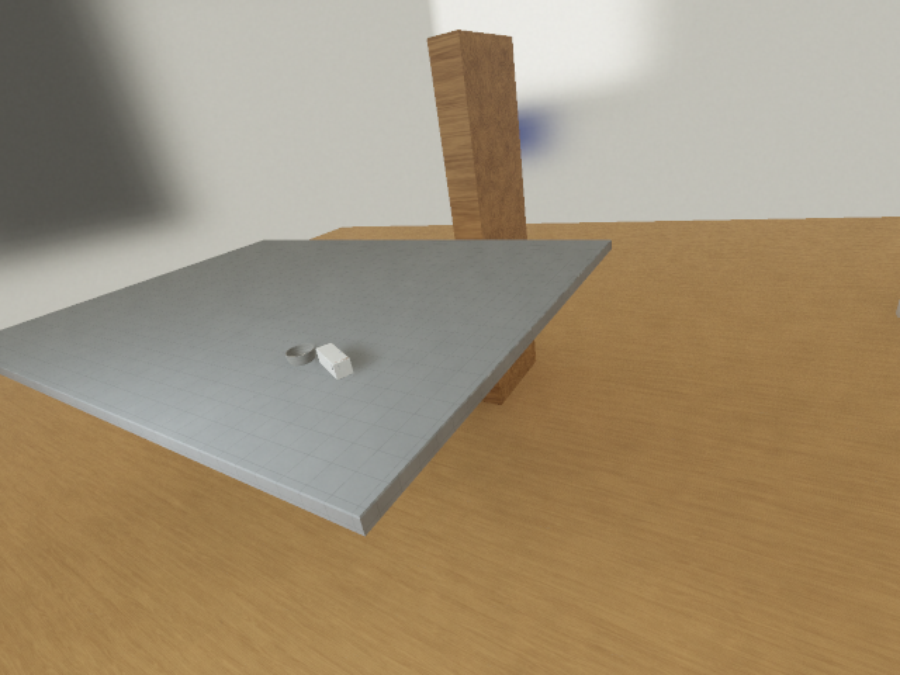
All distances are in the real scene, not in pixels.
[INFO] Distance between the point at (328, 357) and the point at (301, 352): 12.5 cm
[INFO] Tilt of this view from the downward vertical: 65 deg
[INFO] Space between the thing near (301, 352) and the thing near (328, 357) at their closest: 1.8 cm
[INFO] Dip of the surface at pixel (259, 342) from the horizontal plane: 0 deg
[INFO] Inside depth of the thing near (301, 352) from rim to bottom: 1.6 cm
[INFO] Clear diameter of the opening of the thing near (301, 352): 5.2 cm
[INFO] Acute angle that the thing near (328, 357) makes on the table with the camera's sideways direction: 57 deg
